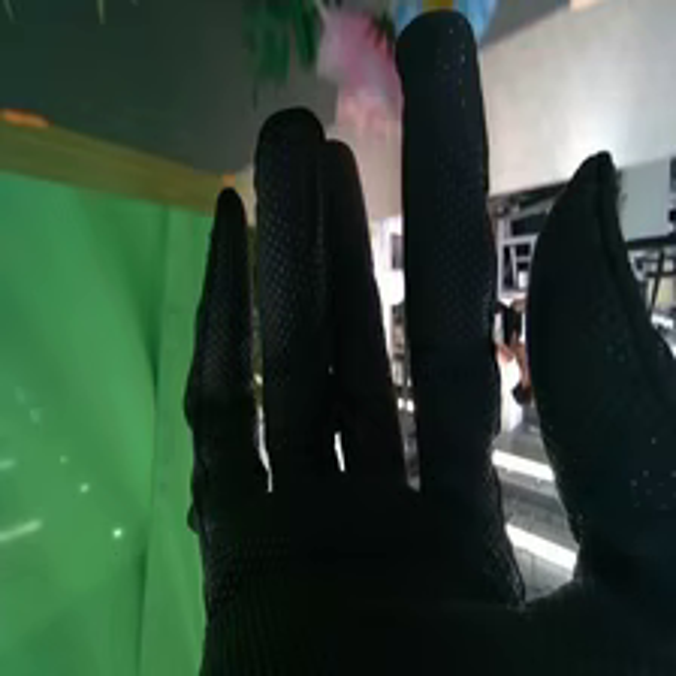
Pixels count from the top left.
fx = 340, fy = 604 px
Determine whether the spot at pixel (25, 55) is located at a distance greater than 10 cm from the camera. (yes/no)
Yes
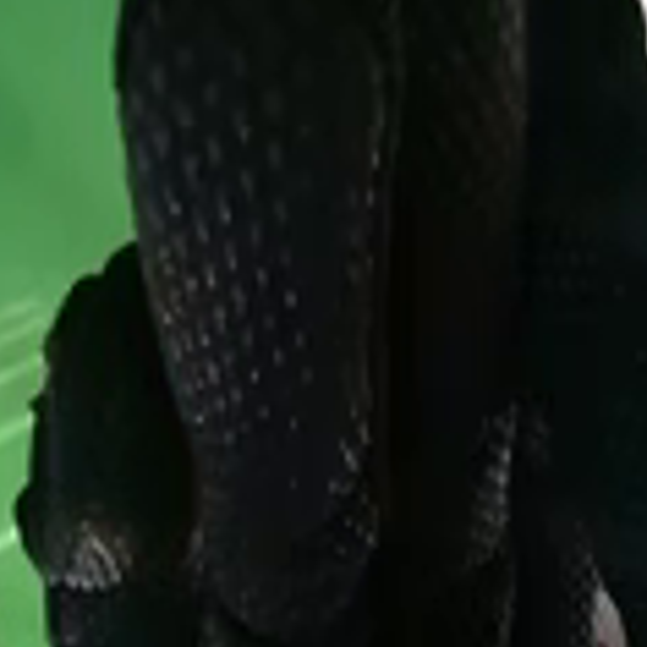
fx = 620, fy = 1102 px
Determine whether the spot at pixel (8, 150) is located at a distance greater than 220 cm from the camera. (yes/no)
No
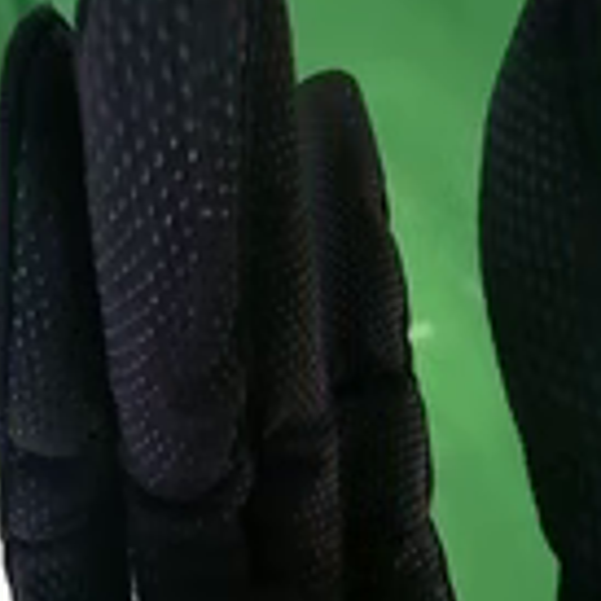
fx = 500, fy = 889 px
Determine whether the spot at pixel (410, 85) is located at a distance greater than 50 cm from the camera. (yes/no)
Yes
